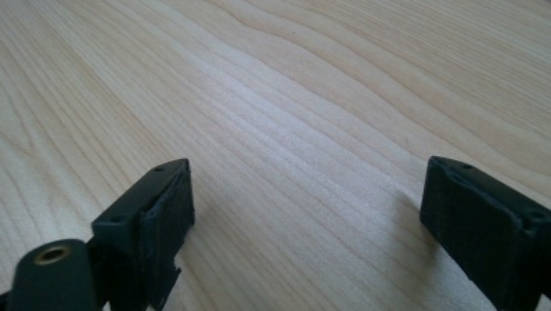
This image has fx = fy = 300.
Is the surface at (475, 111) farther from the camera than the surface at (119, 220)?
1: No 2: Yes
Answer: 2
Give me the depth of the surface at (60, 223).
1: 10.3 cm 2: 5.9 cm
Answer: 1
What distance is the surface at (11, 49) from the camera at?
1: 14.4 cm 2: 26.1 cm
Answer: 1
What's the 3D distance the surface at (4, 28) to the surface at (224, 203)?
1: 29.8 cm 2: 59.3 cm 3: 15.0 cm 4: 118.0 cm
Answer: 3
